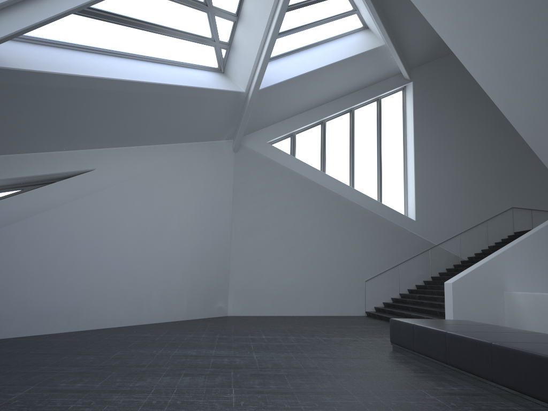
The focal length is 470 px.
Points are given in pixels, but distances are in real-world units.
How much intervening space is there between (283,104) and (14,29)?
1036cm

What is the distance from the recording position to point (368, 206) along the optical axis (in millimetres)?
18232

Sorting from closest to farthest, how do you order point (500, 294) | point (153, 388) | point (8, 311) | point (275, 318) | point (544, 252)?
point (153, 388), point (8, 311), point (500, 294), point (544, 252), point (275, 318)

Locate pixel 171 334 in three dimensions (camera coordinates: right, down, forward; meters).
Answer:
(-2.20, 2.77, 10.20)

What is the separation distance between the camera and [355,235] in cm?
1784

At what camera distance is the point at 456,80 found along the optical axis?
68.0 ft

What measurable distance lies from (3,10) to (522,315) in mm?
11937

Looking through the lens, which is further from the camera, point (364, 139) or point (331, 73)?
point (364, 139)

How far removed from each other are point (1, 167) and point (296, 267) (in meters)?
10.2

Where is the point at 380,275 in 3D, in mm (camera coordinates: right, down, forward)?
(4049, 2669, 17999)

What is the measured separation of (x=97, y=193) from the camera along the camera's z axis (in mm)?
10942

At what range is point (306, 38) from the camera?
16.3m

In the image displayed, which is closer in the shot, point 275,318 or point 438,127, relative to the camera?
point 275,318

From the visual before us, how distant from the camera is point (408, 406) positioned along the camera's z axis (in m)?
4.70

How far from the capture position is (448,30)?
11656 mm

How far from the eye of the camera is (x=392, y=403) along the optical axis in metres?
4.83

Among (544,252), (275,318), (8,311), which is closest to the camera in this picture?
(8,311)

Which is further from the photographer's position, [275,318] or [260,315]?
[260,315]

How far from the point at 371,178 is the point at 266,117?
209 inches

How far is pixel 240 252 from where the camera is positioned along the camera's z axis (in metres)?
16.1

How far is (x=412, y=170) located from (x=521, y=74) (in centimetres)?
860

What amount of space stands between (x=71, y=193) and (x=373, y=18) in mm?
10732

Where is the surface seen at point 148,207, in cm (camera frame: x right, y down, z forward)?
(-330, 5, 1248)
